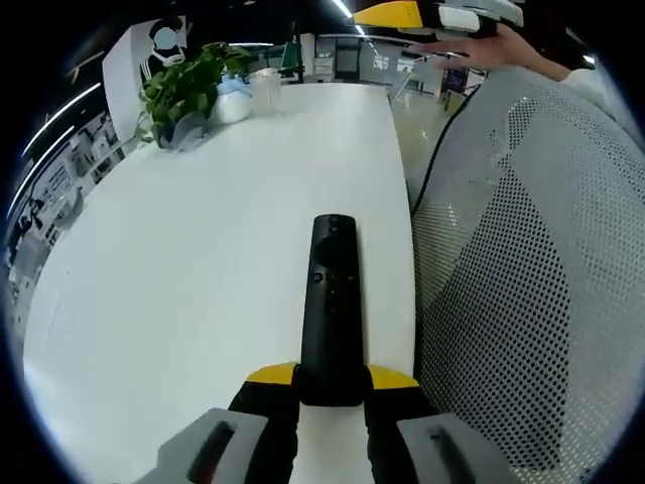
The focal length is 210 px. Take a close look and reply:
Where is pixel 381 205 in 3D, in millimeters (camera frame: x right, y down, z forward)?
(51, -56, 218)

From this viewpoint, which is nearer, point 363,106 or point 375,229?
point 375,229

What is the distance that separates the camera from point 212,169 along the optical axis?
0.287 m

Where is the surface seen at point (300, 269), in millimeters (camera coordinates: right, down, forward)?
(-26, 9, 169)

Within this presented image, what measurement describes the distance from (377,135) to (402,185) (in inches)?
6.97

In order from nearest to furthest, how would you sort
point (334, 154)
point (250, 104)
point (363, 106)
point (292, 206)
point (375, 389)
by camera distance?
point (375, 389) < point (292, 206) < point (334, 154) < point (250, 104) < point (363, 106)

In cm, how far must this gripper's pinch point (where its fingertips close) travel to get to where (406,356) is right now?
5.4

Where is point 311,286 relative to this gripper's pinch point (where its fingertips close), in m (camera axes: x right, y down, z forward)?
(-0.011, -0.032, 0.009)

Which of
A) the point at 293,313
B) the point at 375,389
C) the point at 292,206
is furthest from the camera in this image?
the point at 292,206

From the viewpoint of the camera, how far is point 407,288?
0.158 meters

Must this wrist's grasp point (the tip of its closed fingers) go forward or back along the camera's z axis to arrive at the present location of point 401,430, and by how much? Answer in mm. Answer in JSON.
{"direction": "back", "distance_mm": 75}

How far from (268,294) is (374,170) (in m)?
0.208

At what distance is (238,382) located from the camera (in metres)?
0.114

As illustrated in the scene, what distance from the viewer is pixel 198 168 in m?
0.296

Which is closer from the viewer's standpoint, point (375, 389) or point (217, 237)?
point (375, 389)

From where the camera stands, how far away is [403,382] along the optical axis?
8.1cm

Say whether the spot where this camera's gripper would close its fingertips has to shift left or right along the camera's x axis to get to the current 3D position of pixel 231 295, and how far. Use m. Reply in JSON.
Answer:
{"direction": "left", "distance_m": 0.079}

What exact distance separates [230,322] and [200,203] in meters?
0.178

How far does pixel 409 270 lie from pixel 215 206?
0.226 meters

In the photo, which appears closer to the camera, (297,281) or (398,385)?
(398,385)

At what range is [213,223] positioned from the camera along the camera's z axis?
20.6 centimetres

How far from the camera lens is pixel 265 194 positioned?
0.765ft

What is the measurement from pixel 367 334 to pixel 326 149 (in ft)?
0.920

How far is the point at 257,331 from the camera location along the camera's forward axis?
13.8 cm

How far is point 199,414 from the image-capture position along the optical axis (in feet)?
0.312

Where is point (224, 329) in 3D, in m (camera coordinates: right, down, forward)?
(-0.081, 0.053, 0.137)

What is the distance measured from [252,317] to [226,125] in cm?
57.5
